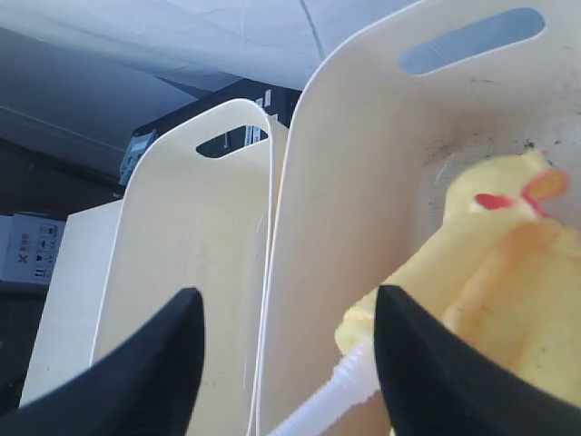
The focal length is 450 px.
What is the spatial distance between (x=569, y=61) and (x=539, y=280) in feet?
0.39

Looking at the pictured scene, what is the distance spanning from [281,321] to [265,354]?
0.02 meters

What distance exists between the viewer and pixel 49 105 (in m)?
1.24

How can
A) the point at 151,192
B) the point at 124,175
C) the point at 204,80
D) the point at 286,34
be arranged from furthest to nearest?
the point at 124,175, the point at 204,80, the point at 286,34, the point at 151,192

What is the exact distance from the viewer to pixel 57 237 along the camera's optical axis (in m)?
1.53

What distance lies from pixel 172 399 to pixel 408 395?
0.05m

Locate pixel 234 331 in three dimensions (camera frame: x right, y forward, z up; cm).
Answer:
(-5.1, 42.2, -12.5)

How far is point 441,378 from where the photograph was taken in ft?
0.24

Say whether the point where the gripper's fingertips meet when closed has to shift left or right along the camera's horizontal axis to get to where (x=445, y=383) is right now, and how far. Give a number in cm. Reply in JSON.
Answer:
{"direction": "right", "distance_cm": 2.6}

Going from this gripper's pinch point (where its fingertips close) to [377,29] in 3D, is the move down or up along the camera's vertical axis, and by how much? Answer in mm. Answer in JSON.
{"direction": "up", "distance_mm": 122}

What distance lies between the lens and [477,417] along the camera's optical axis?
62 millimetres

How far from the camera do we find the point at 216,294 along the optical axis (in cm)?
42.0

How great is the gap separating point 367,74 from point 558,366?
0.577 feet

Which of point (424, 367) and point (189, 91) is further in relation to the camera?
point (189, 91)

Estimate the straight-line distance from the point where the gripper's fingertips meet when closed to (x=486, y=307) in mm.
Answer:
129

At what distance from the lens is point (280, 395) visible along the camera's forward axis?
0.22m

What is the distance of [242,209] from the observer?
445 mm

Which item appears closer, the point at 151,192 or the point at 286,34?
the point at 151,192

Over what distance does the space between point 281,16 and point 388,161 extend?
272 mm

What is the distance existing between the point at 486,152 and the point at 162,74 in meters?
0.68

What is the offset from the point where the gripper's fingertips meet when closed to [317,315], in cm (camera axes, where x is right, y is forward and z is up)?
(1.6, 13.0, -3.3)

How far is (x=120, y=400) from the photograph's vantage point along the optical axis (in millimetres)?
68

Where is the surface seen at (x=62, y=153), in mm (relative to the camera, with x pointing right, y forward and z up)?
(-814, 1619, 165)

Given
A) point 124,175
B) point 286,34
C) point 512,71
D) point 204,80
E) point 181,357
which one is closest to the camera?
point 181,357

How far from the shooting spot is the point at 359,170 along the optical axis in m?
0.29

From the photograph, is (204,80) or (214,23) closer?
(214,23)

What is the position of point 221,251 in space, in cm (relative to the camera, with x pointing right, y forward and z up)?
(-6.5, 43.2, -5.0)
